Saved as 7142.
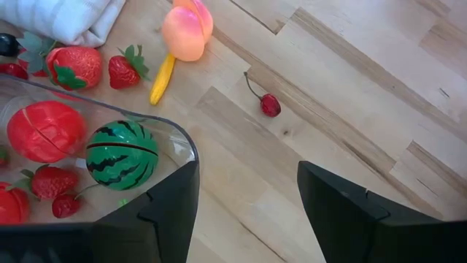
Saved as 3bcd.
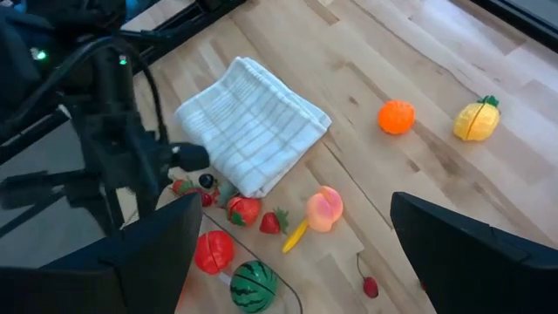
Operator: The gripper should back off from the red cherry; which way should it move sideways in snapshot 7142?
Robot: Right.
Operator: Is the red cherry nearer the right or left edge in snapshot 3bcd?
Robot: Right.
